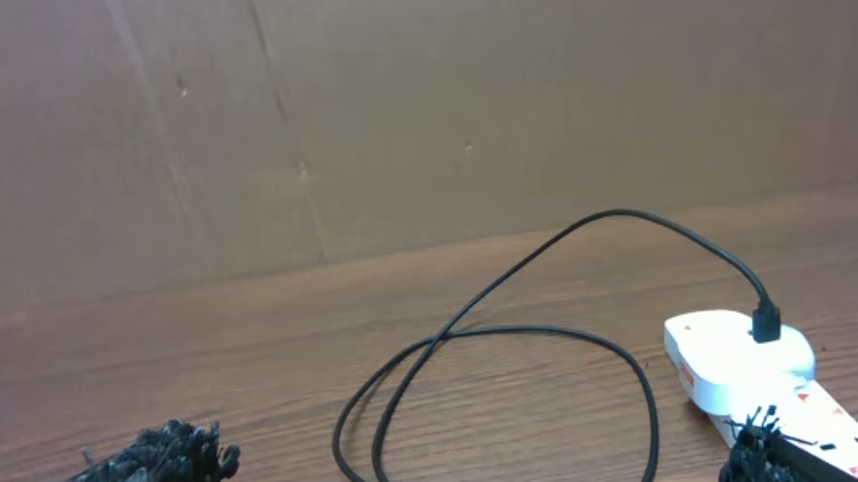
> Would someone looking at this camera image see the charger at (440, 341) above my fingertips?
yes
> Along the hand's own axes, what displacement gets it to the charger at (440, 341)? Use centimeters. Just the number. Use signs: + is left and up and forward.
[+3.3, -19.4, +33.0]
